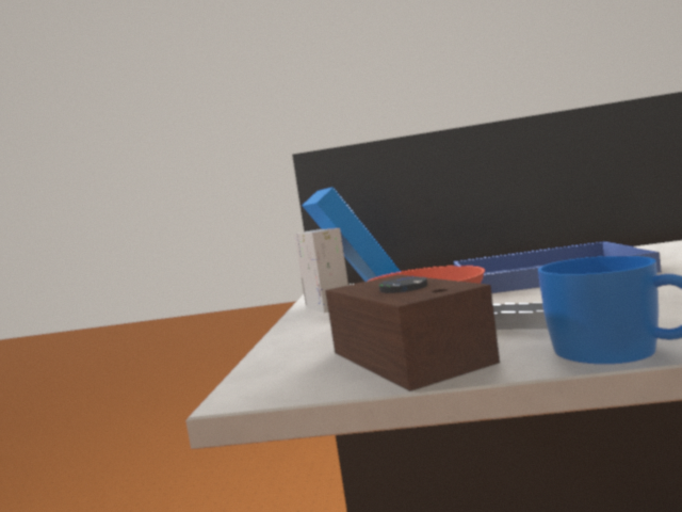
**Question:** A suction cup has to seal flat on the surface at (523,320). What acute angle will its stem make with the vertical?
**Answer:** 90°

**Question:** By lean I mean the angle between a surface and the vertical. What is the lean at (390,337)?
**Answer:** 0°

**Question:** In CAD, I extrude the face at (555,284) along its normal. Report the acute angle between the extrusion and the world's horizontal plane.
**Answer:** 0°

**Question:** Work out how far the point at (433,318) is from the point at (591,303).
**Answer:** 13.2 cm

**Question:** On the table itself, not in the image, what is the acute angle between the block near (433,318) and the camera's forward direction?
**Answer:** 23°

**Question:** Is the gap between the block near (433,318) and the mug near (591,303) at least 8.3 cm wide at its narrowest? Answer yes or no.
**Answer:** No

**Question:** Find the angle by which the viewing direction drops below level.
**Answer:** 5°

